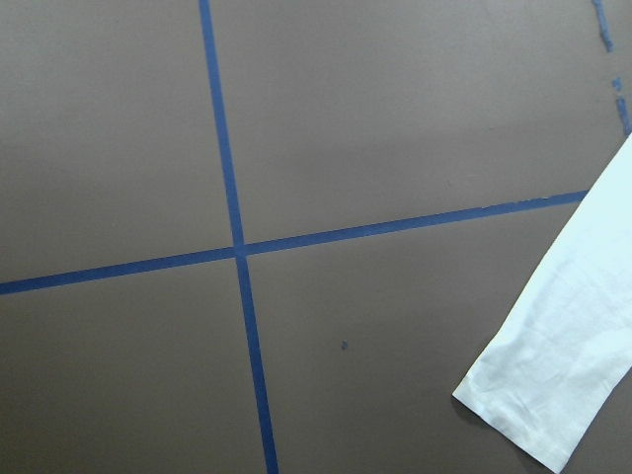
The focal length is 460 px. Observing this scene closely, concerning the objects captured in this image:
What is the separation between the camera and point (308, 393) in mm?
403

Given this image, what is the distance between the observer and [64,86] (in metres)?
0.416

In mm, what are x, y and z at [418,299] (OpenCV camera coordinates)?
(93, 55, 422)

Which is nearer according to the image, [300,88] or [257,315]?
[257,315]

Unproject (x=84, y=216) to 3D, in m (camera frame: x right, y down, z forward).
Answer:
(-0.204, -0.020, 0.404)

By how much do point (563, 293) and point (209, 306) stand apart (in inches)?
12.94

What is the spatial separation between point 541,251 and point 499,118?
135mm

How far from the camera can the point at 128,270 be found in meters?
0.402

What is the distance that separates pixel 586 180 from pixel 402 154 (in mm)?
186

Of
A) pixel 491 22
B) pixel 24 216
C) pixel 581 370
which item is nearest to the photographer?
pixel 24 216

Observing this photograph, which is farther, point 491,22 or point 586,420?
point 491,22

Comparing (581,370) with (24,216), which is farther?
(581,370)

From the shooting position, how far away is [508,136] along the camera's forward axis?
0.450 metres

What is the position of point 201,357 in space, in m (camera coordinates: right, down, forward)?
(-0.099, 0.102, 0.398)

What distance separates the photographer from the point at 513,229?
1.438ft

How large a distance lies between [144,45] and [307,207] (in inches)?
8.45

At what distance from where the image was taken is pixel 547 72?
462 mm

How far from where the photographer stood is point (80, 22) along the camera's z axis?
42.5 centimetres

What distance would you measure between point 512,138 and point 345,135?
165 mm

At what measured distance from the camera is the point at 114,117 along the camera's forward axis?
41.7 cm

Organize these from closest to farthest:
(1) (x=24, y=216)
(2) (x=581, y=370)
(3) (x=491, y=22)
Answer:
(1) (x=24, y=216) < (2) (x=581, y=370) < (3) (x=491, y=22)

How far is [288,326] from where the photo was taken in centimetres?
40.8

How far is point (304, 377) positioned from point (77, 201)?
253mm
